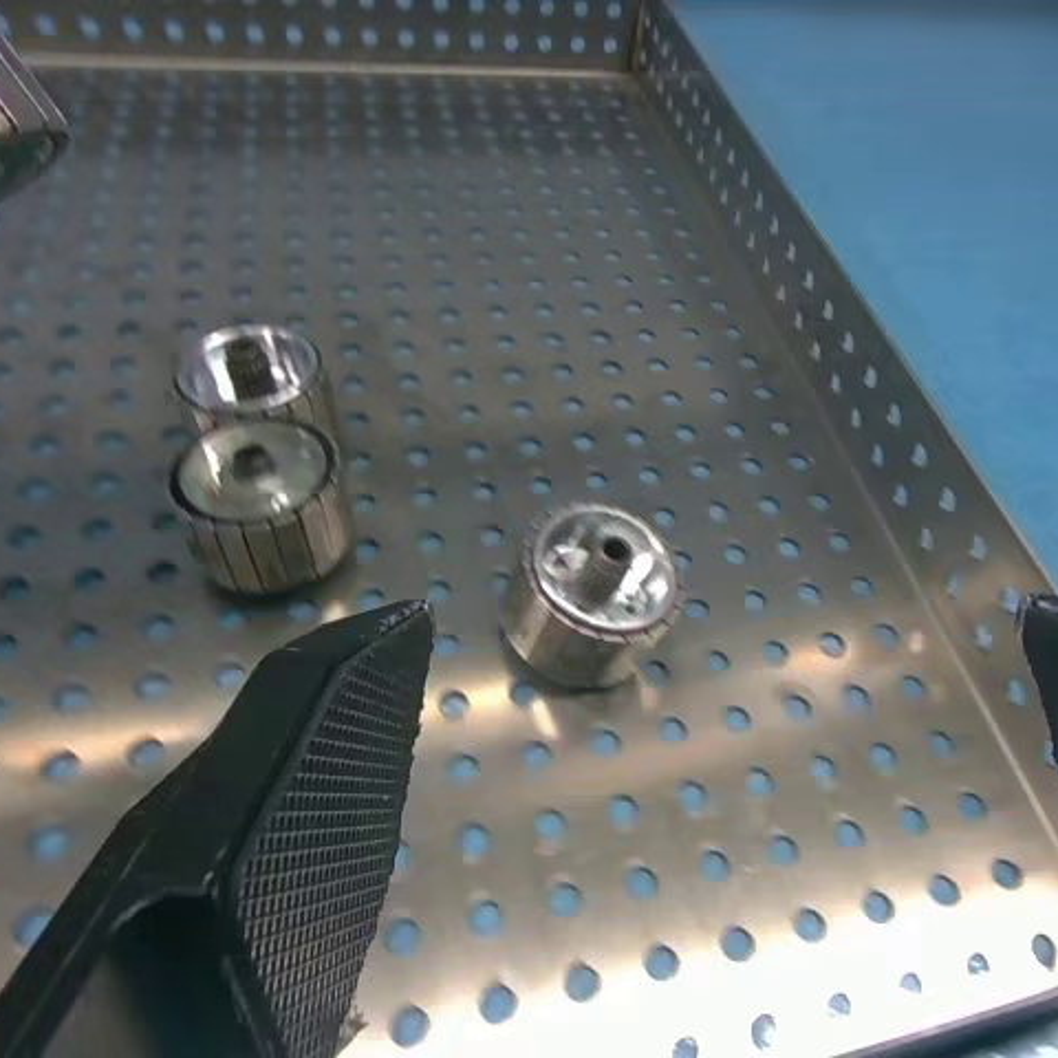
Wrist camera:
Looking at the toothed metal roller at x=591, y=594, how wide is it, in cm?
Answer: Just about 4 cm.
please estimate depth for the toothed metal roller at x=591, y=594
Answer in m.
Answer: Depth: 0.22 m.
